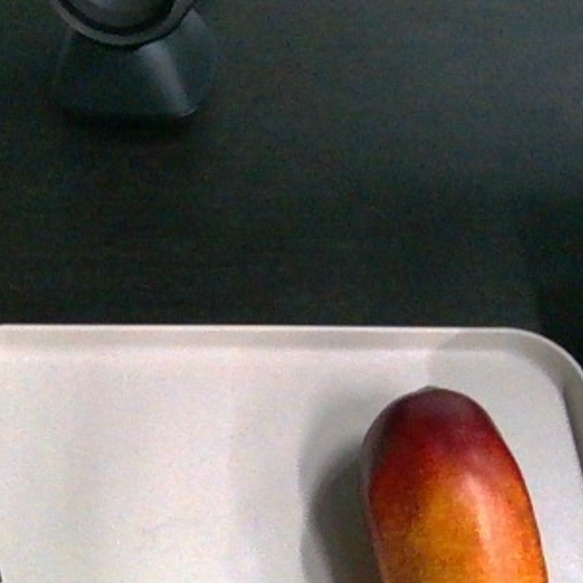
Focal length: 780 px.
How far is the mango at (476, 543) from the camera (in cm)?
26.8
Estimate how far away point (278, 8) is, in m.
0.523
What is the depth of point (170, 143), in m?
0.451
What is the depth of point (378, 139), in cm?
45.3
